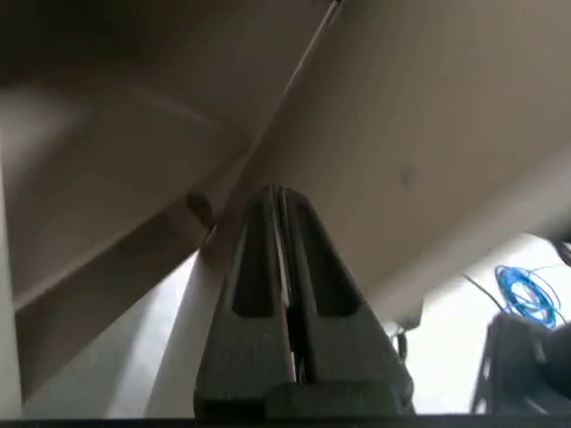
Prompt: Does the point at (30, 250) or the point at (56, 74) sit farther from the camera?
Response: the point at (56, 74)

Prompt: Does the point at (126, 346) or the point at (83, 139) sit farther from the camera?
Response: the point at (126, 346)

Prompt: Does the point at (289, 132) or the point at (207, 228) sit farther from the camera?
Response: the point at (207, 228)

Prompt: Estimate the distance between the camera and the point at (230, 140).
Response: 0.540m

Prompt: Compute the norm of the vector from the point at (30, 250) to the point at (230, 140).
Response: 0.300m

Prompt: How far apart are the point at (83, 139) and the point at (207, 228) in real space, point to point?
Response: 0.289m

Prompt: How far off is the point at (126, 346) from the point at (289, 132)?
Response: 0.513m

